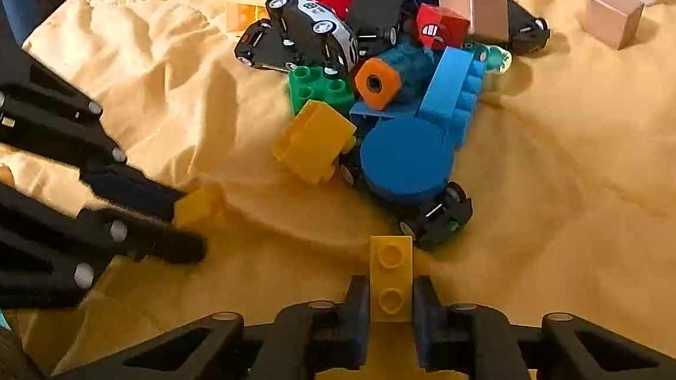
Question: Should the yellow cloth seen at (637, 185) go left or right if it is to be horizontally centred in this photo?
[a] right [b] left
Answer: b

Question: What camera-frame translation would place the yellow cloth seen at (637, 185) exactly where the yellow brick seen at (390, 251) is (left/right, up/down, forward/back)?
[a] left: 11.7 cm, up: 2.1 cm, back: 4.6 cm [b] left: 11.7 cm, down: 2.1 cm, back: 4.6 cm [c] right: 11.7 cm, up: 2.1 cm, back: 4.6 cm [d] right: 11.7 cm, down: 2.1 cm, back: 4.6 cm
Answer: b

